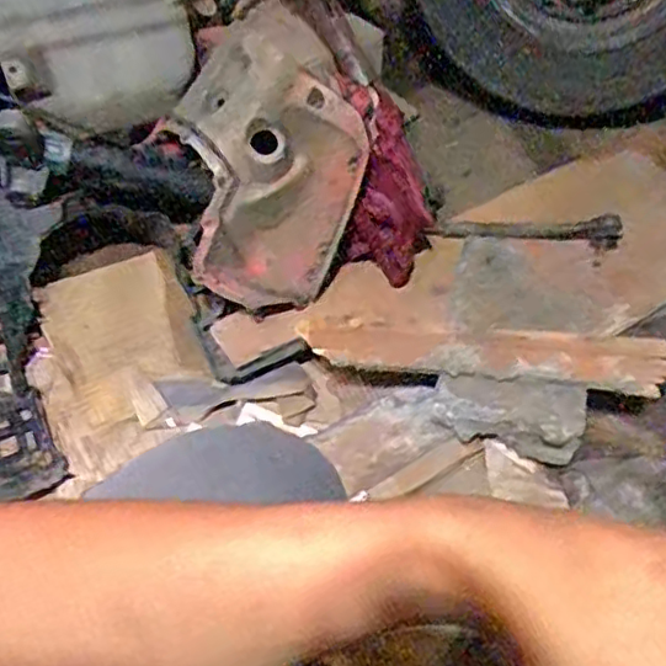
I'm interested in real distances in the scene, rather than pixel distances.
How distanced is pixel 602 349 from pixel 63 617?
705 millimetres

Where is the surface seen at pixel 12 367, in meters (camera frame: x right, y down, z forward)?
(-0.374, 0.040, 0.861)

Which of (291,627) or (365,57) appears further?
(365,57)

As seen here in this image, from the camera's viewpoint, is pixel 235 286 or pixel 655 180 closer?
pixel 235 286

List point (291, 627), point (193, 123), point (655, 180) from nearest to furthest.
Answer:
point (291, 627)
point (193, 123)
point (655, 180)

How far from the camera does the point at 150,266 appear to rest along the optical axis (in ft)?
2.97

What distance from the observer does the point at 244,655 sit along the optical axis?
9.41 inches

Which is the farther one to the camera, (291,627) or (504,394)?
(504,394)

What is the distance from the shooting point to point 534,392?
792 millimetres

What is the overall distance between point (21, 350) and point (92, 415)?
0.11 meters

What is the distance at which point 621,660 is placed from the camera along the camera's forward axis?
19.3 centimetres

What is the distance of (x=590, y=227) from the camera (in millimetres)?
1011

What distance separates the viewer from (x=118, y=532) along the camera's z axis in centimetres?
25.3

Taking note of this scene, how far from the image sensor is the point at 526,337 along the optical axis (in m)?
0.83

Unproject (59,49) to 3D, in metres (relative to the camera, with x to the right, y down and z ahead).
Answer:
(-0.305, -0.316, 0.831)

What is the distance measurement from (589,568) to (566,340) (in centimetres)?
65.3

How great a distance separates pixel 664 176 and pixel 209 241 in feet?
2.21

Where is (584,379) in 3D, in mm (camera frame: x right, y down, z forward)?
(273, 51, 798)

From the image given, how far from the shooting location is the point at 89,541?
0.25m

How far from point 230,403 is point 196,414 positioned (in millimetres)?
44

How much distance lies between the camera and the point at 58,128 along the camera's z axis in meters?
0.83

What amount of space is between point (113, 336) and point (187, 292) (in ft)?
0.34

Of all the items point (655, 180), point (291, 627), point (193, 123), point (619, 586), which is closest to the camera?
point (619, 586)
